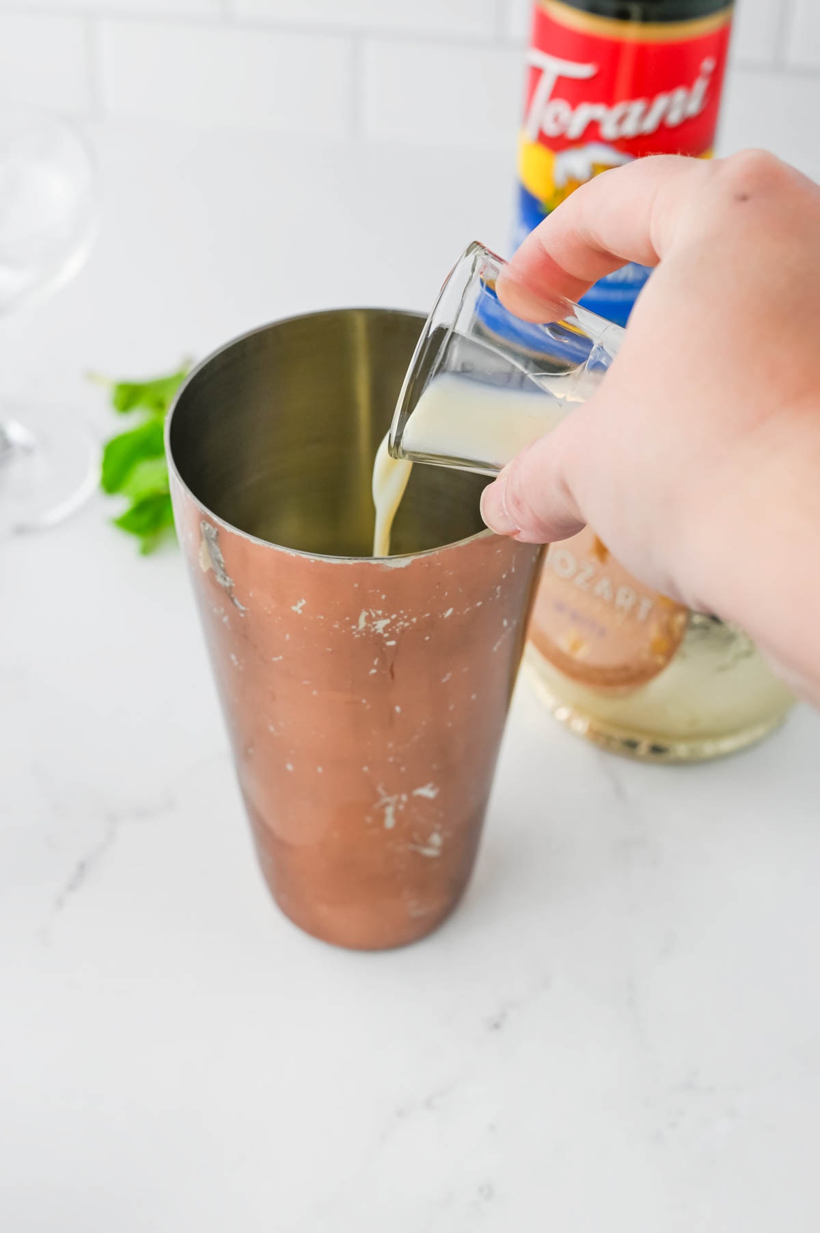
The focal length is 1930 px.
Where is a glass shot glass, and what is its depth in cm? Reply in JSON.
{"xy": [492, 374], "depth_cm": 47.7}
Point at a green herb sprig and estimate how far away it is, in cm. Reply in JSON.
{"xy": [142, 458], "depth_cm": 68.7}
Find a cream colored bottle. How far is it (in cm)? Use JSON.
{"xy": [644, 664], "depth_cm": 59.1}
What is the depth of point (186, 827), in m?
0.596
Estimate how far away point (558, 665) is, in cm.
61.3
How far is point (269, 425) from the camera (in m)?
0.545
